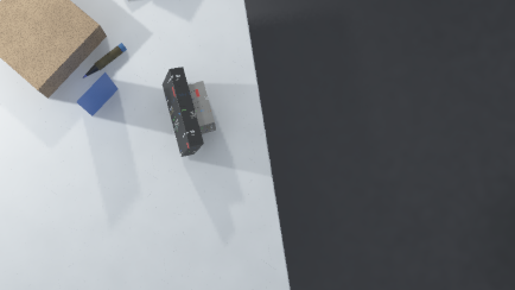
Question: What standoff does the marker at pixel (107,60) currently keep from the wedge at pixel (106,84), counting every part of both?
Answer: around 2 cm

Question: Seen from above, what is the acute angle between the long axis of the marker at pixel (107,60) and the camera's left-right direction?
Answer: around 40°

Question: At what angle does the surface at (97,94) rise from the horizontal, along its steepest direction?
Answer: around 90°

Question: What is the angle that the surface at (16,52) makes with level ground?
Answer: around 0°

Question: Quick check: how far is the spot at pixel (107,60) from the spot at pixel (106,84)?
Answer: around 8 cm

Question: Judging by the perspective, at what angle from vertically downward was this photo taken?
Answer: around 10°

